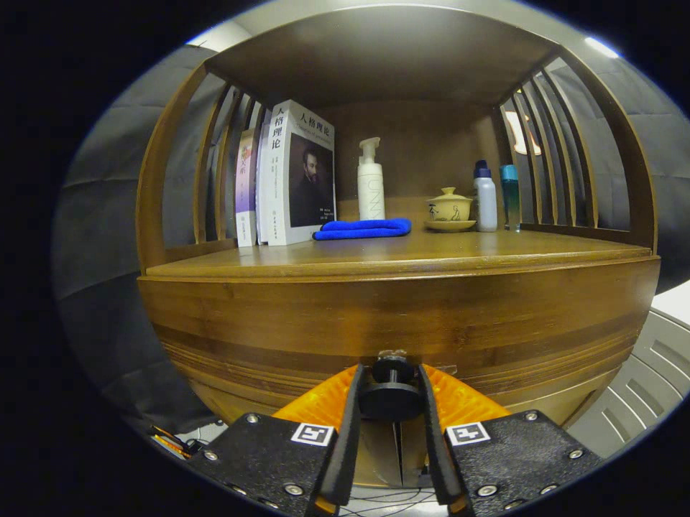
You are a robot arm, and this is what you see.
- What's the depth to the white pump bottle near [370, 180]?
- 0.371 metres.
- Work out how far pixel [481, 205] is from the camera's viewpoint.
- 0.324 metres.
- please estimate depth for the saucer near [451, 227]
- 0.336 metres.
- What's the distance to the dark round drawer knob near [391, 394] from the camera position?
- 0.098 metres.
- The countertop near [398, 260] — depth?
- 0.130 metres.
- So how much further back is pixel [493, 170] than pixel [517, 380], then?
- 0.296 metres.
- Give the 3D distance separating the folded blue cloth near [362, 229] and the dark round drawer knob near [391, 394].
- 0.271 metres.
